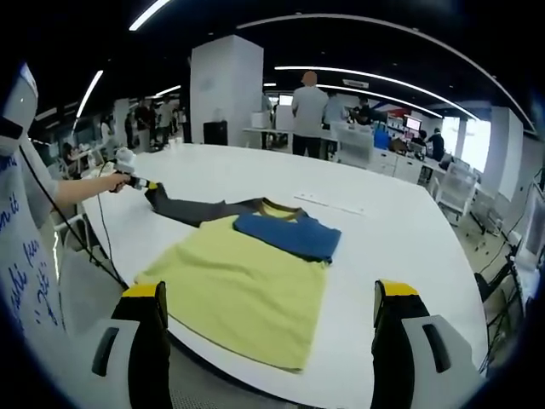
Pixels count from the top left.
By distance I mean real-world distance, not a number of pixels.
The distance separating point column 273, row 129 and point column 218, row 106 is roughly 4 feet.
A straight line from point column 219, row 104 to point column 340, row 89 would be 15 feet long.
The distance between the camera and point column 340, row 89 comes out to 16 feet.
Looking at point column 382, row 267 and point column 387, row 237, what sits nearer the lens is point column 382, row 267.
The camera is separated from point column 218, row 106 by 9 feet.
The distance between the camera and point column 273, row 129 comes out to 9 feet.
